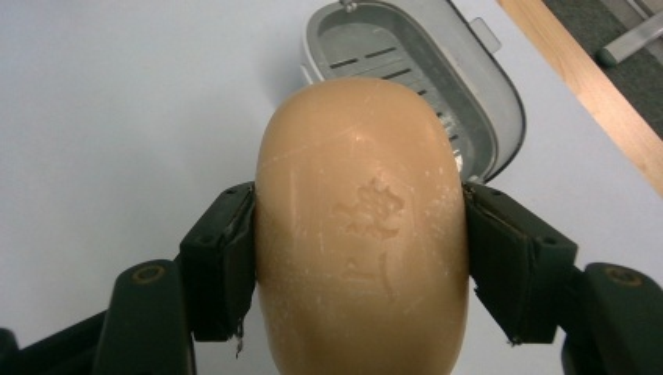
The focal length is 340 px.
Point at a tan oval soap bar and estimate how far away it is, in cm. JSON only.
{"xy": [361, 247], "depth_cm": 7.0}
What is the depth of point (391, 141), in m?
0.07
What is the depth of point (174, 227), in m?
0.19
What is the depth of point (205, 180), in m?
0.20
